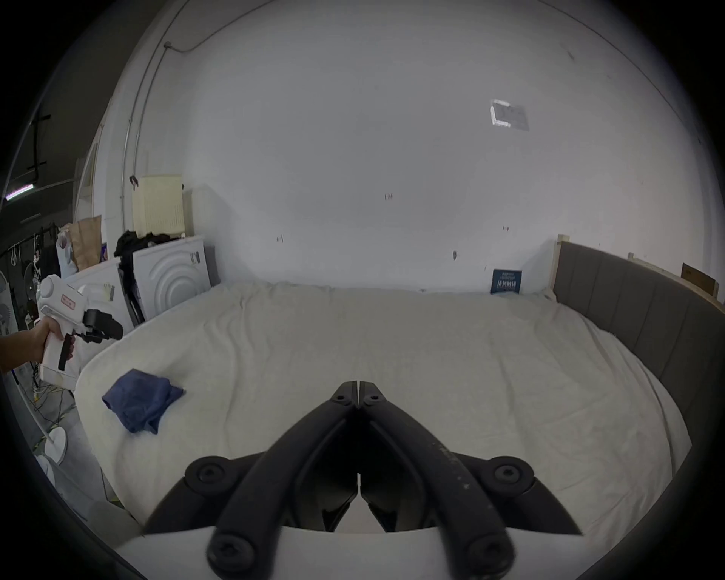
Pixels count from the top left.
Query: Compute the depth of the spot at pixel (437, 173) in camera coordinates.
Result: The spot at pixel (437, 173) sits about 35.6 inches away.
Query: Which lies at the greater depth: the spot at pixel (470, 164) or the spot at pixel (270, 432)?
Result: Looks like the spot at pixel (470, 164).
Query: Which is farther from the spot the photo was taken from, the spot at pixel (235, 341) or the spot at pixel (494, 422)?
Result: The spot at pixel (235, 341), it's more distant.
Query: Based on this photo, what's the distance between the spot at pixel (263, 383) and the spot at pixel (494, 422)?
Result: About 19.5 inches apart.
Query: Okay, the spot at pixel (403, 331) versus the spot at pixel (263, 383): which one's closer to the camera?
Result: That would be the spot at pixel (263, 383).
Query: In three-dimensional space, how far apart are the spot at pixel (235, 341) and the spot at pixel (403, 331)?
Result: My estimate is 21.0 inches.
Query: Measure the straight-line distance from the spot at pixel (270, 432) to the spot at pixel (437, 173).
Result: About 45.1 inches, straight-line.
